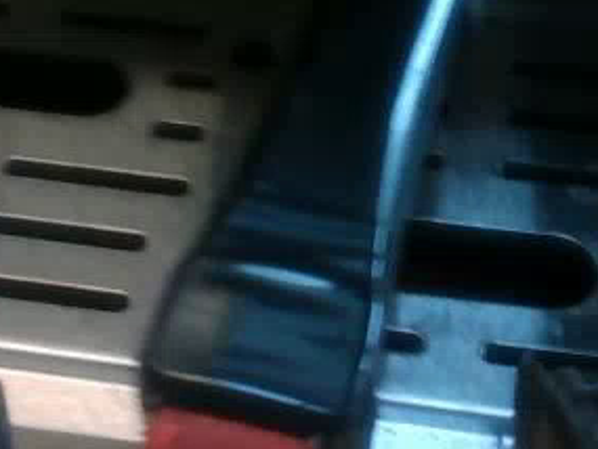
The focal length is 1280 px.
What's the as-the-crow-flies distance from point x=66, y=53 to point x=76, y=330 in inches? 3.0
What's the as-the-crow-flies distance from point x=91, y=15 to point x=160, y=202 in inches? 2.3
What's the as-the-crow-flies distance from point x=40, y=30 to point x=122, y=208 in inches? 2.3
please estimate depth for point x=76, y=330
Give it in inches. 10.1
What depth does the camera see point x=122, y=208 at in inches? 10.8
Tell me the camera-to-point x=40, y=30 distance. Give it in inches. 12.1
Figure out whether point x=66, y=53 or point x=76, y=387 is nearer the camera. point x=76, y=387
